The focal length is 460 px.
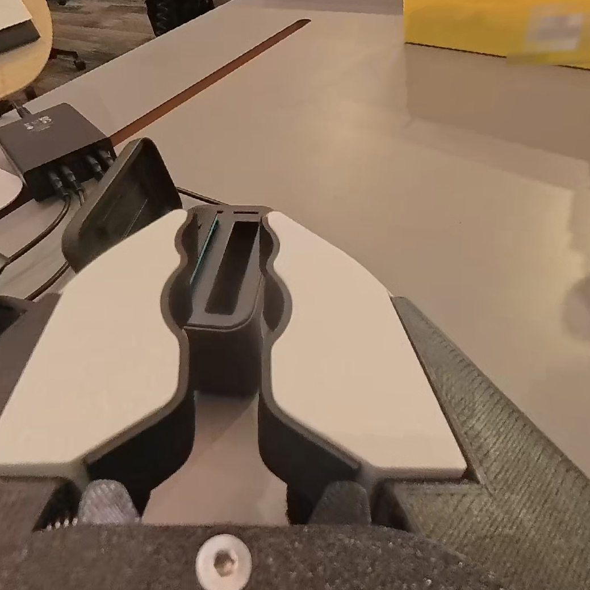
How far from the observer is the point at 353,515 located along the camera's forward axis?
2.43 inches

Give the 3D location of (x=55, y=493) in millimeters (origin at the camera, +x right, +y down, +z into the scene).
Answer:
(-32, 26, 59)

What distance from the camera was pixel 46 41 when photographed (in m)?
0.25

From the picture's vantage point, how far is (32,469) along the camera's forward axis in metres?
0.06

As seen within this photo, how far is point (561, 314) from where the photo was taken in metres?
0.23

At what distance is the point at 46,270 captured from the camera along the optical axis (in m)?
0.26

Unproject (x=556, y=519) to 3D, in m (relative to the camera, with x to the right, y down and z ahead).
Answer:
(0.032, 0.027, 0.066)

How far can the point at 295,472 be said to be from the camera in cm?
7.6

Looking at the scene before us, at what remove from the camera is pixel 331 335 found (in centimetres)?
8.8

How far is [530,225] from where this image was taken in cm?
27.1

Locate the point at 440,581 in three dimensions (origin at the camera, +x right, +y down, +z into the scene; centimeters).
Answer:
(1.4, 3.0, 5.4)

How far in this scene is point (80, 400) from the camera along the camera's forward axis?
0.226ft
